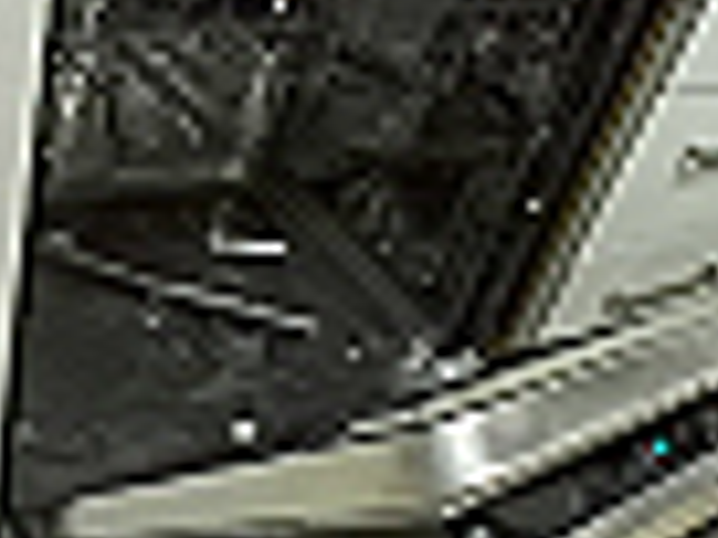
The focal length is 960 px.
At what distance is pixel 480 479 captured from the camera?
43.4 centimetres

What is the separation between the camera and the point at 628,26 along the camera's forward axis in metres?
0.971

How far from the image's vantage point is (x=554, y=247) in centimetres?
110.9

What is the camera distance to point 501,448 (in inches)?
17.24

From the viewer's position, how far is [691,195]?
1162 millimetres

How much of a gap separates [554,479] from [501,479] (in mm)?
31

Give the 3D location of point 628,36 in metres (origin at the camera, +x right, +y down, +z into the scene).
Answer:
(0.281, -0.246, 0.979)

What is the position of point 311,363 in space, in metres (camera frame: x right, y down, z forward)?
(-0.050, 0.108, 1.123)

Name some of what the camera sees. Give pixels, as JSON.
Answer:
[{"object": "dishwasher door", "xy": [543, 437]}]

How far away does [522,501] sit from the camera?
44.5cm

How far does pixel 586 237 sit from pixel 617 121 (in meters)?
0.145

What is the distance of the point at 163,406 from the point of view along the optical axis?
1.060 metres

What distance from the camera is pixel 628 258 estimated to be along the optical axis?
1.165m
